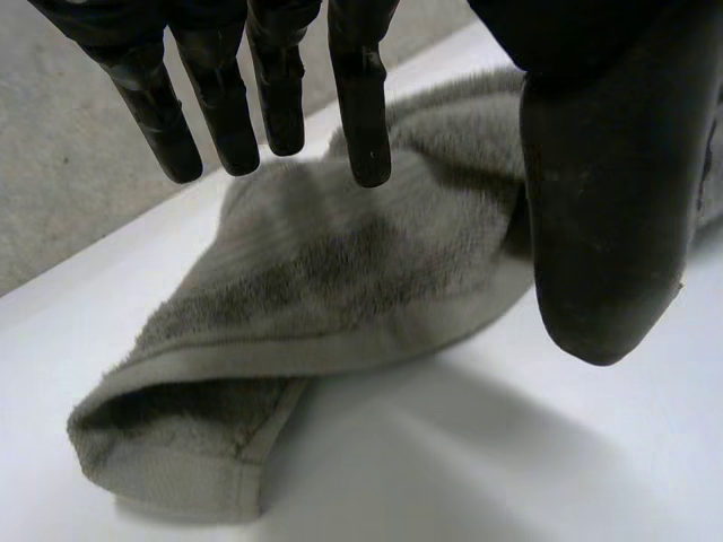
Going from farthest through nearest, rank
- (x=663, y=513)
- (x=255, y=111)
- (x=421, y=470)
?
(x=255, y=111)
(x=421, y=470)
(x=663, y=513)

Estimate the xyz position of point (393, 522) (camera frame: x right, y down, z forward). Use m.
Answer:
(0.011, 0.091, 0.161)

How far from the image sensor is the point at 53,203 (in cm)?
53.7

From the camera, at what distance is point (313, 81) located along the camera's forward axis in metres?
0.68

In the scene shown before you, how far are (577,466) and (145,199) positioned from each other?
0.59 meters

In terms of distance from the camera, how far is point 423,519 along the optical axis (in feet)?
0.52

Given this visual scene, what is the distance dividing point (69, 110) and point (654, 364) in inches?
24.58

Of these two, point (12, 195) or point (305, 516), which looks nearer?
point (305, 516)

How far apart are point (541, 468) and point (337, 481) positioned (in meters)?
0.08

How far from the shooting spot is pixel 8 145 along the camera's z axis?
50.0cm

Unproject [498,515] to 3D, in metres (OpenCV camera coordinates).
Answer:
(0.047, 0.083, 0.152)

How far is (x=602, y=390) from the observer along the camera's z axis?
0.584 feet

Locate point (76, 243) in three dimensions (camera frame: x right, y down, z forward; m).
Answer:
(-0.364, -0.040, 0.559)

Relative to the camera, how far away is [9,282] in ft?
1.75

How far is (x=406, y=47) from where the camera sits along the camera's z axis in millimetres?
753

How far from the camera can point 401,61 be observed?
2.468 ft

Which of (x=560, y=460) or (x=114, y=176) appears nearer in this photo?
(x=560, y=460)

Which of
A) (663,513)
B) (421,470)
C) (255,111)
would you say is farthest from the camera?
(255,111)

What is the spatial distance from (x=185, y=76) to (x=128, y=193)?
172 mm

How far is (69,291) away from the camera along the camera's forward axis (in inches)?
16.91

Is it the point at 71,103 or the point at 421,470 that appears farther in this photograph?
the point at 71,103

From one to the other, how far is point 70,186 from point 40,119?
3.17 inches

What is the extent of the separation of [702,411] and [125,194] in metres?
0.62
